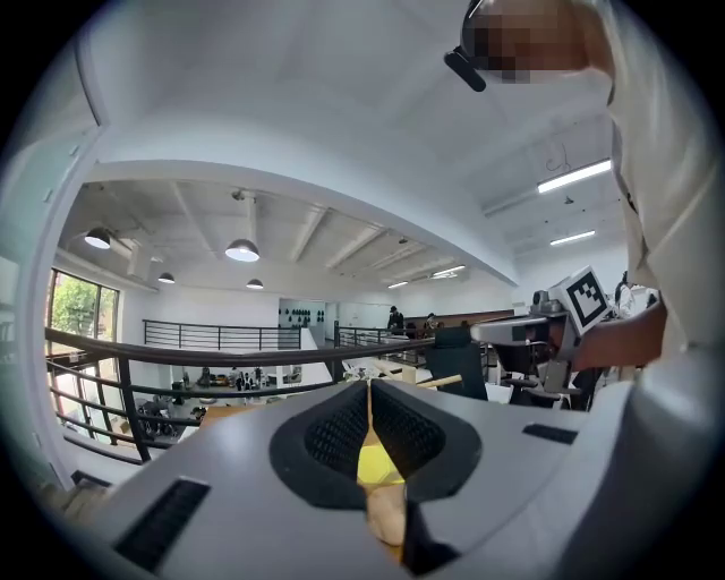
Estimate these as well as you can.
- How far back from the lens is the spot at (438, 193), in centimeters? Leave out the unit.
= 216.2
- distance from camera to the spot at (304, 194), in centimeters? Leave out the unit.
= 122.4
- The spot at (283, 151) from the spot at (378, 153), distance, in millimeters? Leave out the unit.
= 1082
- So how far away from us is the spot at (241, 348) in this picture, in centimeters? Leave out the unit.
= 569.9
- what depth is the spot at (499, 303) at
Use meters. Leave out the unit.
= 4.779
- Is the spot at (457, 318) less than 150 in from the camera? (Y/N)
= N.
